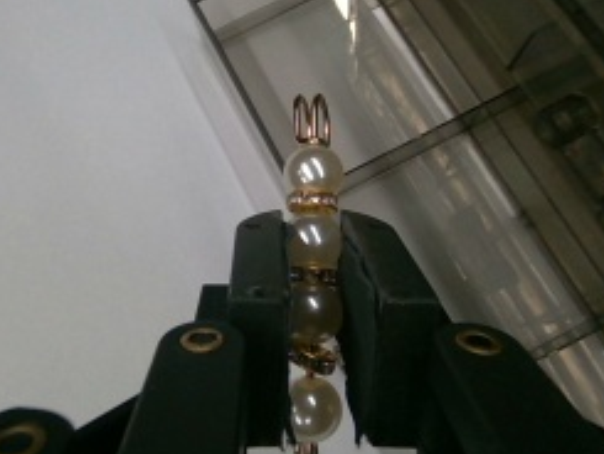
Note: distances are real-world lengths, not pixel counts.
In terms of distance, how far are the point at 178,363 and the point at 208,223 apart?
120 millimetres

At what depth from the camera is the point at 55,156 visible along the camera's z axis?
0.19m

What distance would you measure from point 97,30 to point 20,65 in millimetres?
32

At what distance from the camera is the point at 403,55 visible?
0.644 ft

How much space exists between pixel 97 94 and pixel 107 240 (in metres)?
0.06

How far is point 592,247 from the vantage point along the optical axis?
0.17 m

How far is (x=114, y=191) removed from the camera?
18.3 cm

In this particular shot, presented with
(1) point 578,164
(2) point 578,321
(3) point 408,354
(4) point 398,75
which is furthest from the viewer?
(4) point 398,75

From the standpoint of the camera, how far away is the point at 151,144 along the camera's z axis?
0.617ft

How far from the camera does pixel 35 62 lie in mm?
197

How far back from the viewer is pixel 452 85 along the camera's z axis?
191mm

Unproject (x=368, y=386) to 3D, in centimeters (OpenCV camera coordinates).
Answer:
(0.9, 2.1, 7.4)

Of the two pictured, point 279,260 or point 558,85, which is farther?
point 558,85

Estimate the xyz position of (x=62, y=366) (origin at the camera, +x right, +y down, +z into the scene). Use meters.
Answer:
(-0.077, 0.045, 0.167)

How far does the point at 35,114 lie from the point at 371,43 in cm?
12.7

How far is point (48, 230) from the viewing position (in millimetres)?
179

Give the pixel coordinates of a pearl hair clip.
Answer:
[314,275]

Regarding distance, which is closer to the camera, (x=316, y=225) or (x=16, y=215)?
(x=316, y=225)
